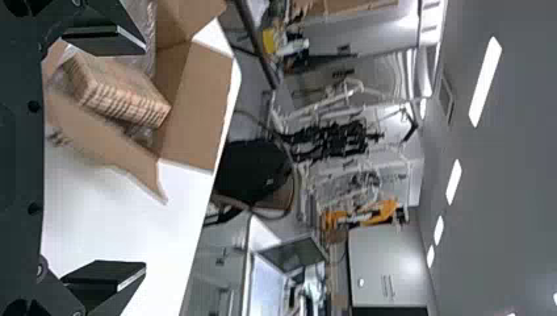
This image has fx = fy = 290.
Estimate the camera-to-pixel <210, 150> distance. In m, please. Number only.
0.41

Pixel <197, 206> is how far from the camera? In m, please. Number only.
0.60

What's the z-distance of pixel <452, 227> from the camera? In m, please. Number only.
5.85

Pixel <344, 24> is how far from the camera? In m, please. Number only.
4.84

